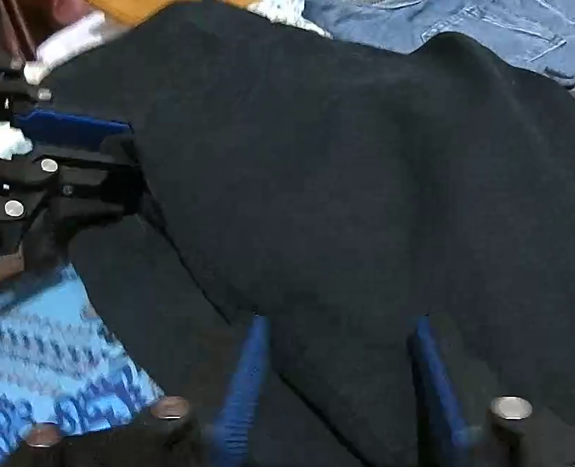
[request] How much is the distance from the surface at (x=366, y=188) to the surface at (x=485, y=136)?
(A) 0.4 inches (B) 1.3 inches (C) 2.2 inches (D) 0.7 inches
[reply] C
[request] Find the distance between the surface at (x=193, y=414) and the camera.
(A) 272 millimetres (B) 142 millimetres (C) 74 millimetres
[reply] C
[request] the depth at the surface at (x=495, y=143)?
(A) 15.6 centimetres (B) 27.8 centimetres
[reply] A
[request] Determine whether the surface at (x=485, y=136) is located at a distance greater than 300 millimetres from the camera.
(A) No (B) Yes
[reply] A
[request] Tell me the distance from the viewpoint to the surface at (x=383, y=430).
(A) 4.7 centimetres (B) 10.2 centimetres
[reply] B
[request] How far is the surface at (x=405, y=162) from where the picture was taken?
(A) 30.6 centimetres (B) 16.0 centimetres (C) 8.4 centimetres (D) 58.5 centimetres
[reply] B
